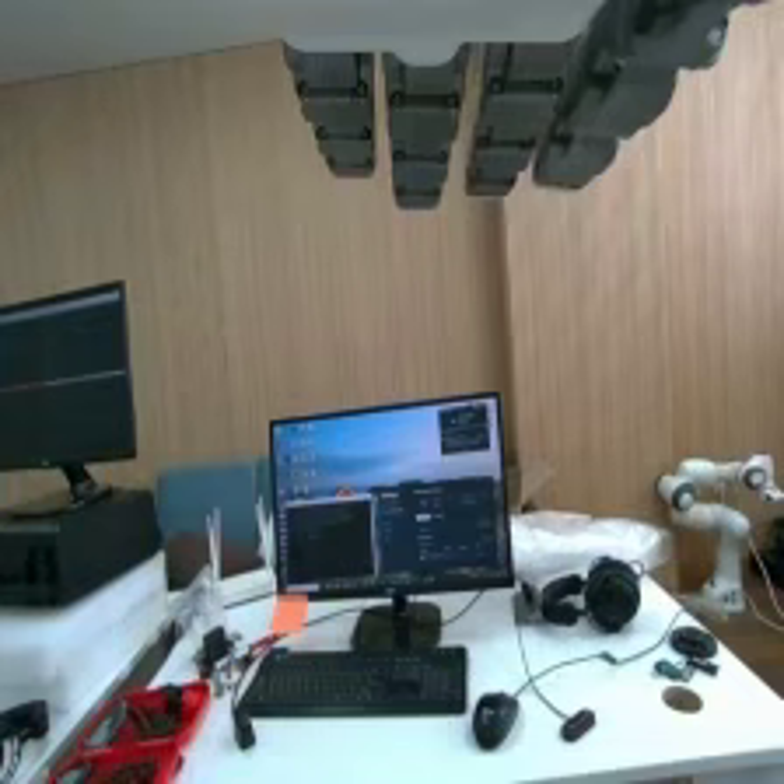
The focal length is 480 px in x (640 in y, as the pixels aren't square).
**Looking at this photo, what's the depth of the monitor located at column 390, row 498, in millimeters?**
1091 mm.

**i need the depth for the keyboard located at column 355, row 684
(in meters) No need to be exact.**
0.93 m.

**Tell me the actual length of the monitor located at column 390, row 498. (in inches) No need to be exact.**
21 in.

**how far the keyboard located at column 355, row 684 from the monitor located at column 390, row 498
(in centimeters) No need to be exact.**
30 cm.

